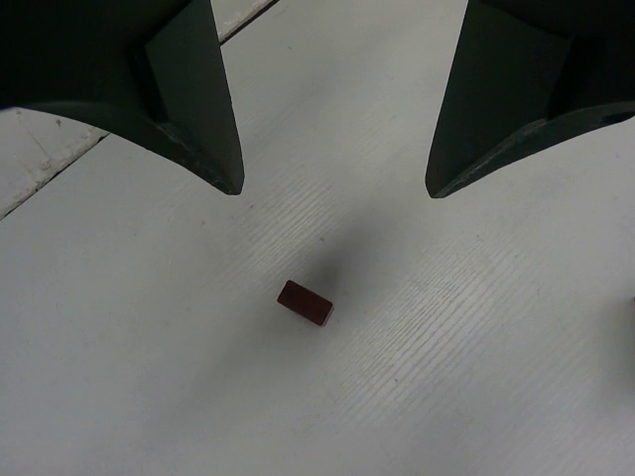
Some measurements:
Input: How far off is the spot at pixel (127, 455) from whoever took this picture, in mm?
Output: 232 millimeters
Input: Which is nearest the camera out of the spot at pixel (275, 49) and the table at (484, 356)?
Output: the table at (484, 356)
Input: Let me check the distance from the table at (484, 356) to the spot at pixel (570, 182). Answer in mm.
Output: 130 millimeters
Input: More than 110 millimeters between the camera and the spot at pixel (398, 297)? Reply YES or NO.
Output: YES
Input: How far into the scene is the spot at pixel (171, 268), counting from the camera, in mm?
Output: 261 millimeters
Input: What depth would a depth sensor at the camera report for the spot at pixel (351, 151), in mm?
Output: 274 millimeters
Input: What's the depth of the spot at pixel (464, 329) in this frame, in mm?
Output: 238 millimeters
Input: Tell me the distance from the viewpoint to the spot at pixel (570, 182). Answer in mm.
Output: 257 millimeters
